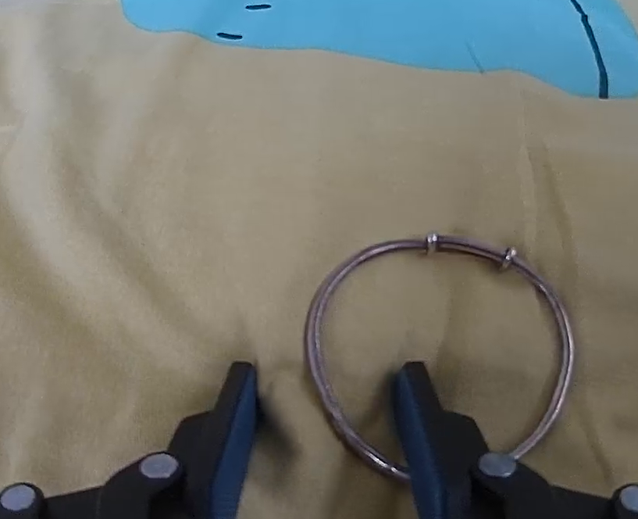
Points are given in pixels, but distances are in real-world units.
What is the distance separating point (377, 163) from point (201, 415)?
0.303ft

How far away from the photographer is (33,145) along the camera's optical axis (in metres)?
0.158

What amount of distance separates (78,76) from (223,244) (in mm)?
123

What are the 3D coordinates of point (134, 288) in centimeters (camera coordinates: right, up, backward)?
(-5.0, -0.8, -12.4)

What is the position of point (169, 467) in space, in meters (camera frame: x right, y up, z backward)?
(-0.026, -0.036, -0.075)

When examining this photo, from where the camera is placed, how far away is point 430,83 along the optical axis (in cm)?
17.1

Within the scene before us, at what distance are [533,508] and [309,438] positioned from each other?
0.053 metres

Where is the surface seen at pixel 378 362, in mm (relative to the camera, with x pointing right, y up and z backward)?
(14, -25, -113)

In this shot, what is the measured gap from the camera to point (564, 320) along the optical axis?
0.379ft

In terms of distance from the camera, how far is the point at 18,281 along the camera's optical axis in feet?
0.409

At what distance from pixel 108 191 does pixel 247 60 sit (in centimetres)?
8.0

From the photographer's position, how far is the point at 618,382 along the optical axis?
0.105 meters

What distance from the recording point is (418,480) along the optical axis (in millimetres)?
85

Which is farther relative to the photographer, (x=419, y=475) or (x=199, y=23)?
(x=199, y=23)

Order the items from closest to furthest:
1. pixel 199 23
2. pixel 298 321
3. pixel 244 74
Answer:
1. pixel 298 321
2. pixel 244 74
3. pixel 199 23

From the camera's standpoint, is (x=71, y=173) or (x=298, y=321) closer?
(x=298, y=321)

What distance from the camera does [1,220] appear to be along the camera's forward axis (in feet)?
0.452

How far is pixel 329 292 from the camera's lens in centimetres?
12.3

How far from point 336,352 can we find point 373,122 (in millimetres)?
83

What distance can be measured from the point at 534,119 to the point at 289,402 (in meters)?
0.131

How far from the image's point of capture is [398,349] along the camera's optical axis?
0.114 meters

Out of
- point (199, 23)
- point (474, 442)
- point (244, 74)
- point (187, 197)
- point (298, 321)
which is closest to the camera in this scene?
point (474, 442)
